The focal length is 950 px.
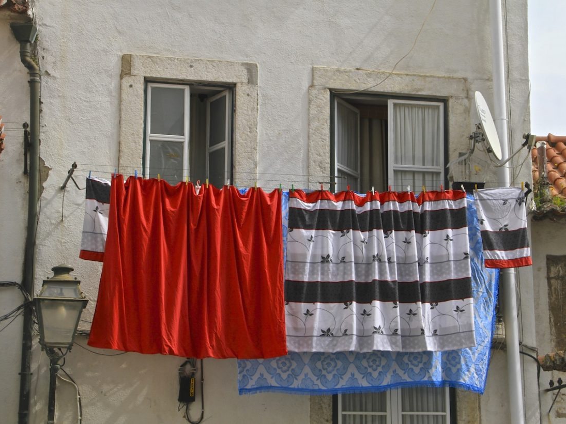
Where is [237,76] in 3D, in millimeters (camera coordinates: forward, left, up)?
(9844, 473, 1413)

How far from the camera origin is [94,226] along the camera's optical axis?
8.72m

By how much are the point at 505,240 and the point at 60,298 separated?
14.2 ft

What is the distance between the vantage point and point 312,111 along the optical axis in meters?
9.98

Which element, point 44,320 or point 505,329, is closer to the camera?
point 44,320

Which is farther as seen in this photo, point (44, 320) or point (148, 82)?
point (148, 82)

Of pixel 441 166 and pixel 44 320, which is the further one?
pixel 441 166

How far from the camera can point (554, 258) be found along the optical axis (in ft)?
33.1

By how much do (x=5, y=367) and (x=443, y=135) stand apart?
5133 mm

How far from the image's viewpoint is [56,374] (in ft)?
28.1

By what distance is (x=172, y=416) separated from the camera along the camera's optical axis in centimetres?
903

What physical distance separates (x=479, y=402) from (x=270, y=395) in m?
2.15

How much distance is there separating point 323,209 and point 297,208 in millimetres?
262

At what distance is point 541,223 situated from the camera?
10.1 m

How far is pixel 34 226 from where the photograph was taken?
356 inches

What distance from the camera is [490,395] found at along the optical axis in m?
9.64

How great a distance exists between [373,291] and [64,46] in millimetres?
3959

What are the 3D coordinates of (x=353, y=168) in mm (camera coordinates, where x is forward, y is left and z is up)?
(10422, -779, 484)

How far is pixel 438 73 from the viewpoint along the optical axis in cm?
1037

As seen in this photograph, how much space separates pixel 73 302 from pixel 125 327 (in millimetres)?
528

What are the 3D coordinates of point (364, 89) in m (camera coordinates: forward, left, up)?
(10.15, -0.88, 1.32)
